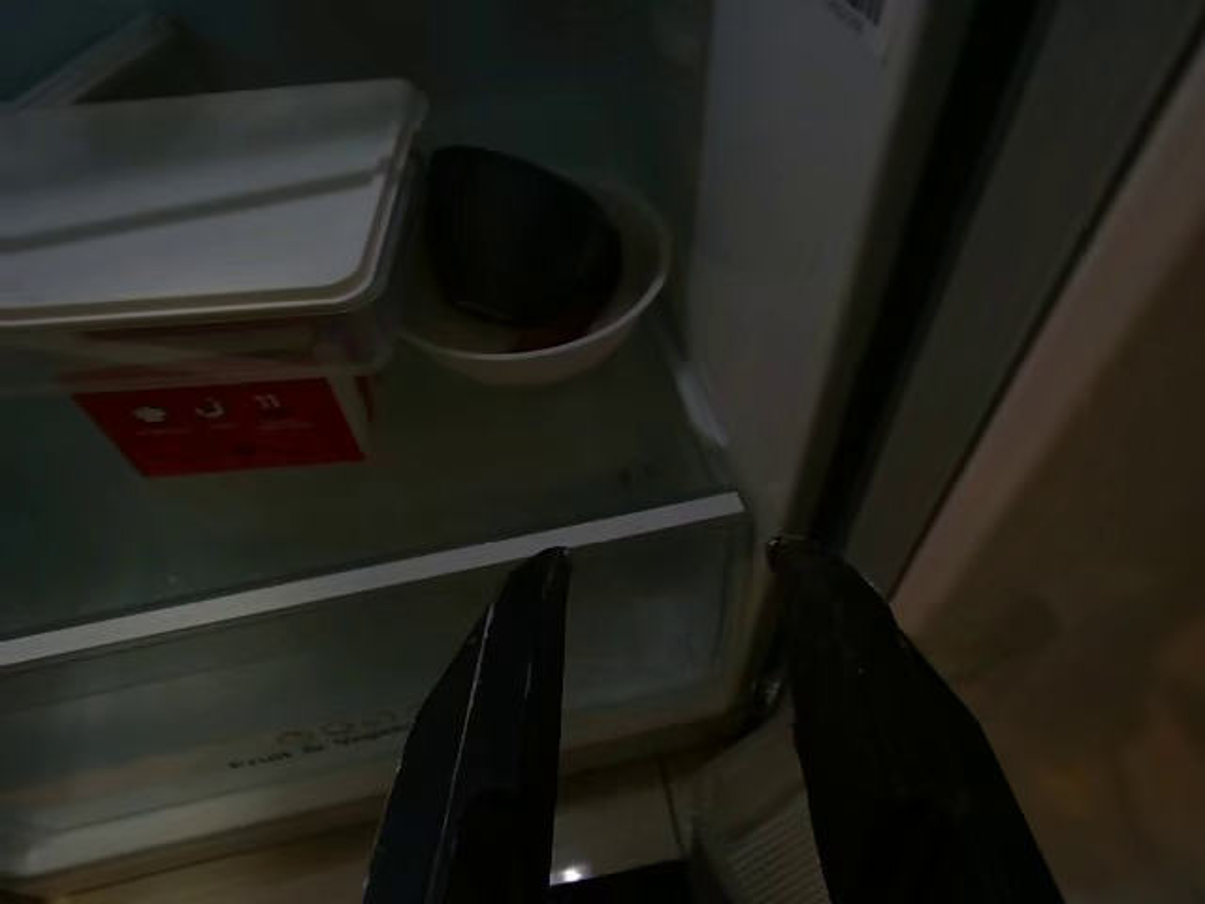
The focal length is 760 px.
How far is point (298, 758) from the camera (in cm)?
48.3
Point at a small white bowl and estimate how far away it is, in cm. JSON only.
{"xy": [465, 343], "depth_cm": 35.8}
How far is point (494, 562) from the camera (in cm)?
31.8
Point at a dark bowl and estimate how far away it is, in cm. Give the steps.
Position in the image: (524, 249)
Edge pixels: (428, 237), (618, 237)
Size in the image = 618 - 428 = 190 px
Physical size ≈ 9.3 cm
Distance from the camera = focal length · physical size / size in the image = 760 · 9.3 / 190 = 37.2 cm
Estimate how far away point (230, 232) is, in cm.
28.0
